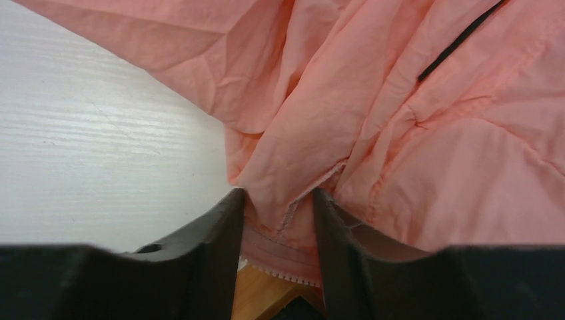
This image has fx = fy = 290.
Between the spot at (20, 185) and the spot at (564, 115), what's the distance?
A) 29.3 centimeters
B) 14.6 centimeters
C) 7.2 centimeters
A

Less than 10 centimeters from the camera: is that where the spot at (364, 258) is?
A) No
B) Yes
B

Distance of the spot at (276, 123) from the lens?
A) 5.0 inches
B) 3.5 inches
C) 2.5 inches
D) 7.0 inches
A

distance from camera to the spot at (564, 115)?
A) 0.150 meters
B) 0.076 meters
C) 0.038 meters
A

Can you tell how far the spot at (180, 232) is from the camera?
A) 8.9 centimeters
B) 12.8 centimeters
A

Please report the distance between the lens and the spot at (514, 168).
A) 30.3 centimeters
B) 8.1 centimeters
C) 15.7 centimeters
C

